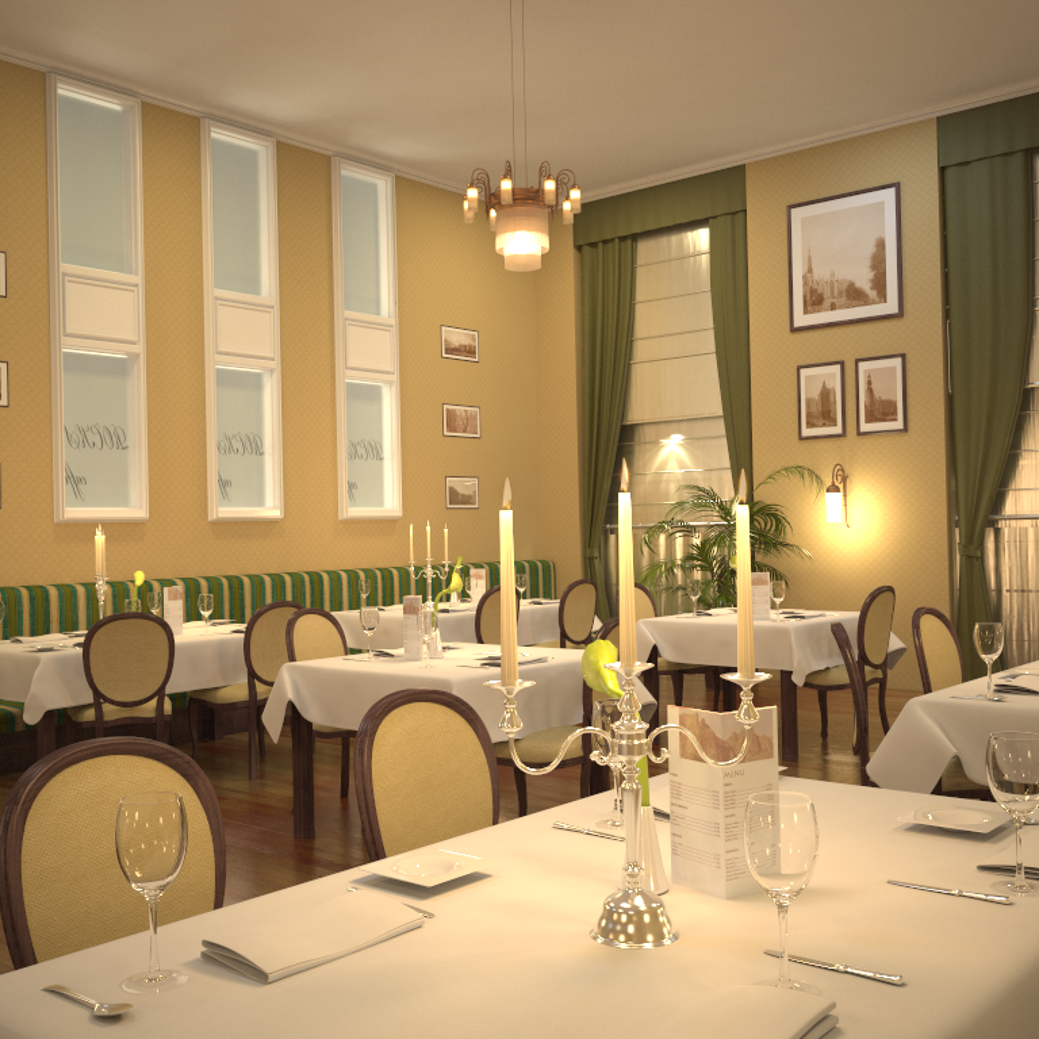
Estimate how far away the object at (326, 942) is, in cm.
161.9
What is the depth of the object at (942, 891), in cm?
177.5
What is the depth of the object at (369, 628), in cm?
532.2
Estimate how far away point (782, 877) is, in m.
1.369
